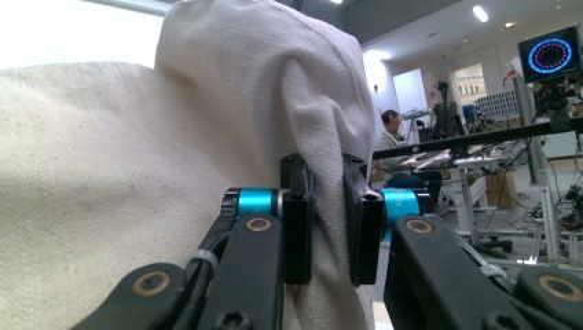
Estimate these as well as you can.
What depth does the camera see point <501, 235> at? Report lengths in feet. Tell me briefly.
The depth is 8.7 ft.
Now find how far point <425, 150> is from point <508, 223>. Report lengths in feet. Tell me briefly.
I get 7.8 ft.
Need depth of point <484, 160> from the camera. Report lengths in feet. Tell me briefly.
5.9 ft from the camera.
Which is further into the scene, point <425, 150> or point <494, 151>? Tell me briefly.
Farther: point <494, 151>
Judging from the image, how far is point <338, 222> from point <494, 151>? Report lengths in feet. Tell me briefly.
Looks like 7.6 ft.
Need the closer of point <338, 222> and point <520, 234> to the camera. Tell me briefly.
Going with point <338, 222>.
